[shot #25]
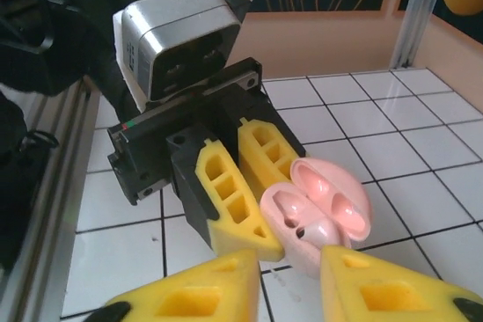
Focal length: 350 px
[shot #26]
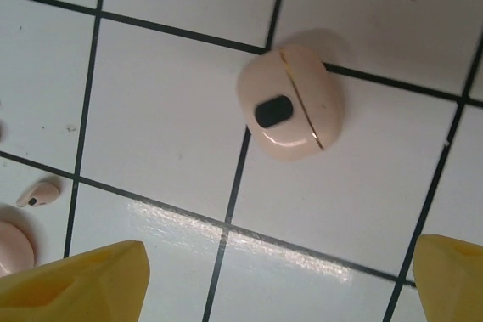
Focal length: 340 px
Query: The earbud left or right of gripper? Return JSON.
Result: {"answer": "left"}
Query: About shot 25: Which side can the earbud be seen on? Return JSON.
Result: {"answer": "right"}
